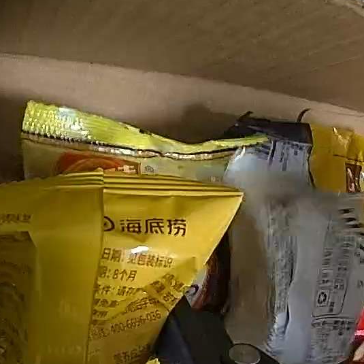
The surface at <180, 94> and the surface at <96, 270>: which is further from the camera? The surface at <180, 94>
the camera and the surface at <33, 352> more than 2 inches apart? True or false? True
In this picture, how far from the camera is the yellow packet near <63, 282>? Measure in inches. 3.3 inches
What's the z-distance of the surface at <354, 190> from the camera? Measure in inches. 7.7 inches
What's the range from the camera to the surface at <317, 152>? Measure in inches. 7.3 inches
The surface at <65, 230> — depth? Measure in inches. 3.2 inches
